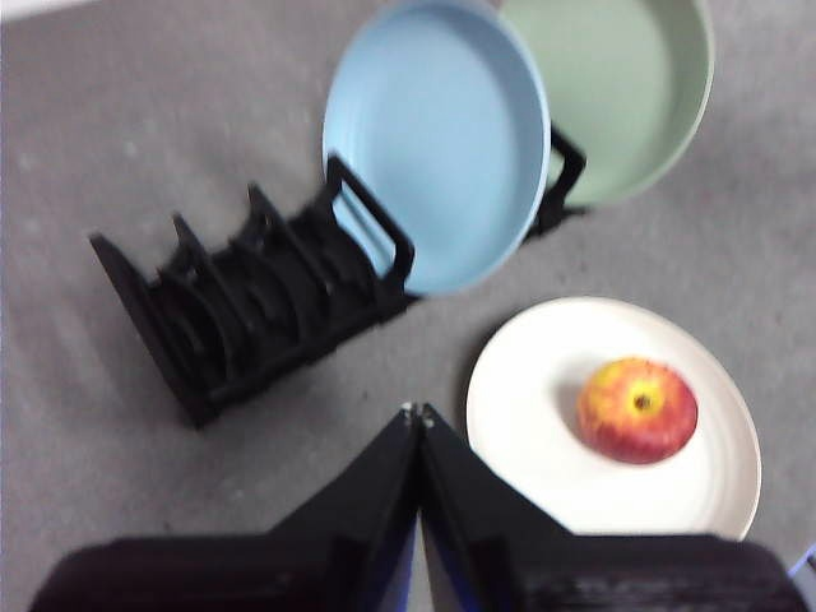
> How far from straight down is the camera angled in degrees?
About 31°.
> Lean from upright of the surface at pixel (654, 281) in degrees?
About 90°.
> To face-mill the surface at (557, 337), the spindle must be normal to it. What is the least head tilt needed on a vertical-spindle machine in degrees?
About 15°.
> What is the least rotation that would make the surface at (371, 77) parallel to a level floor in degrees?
About 65°.
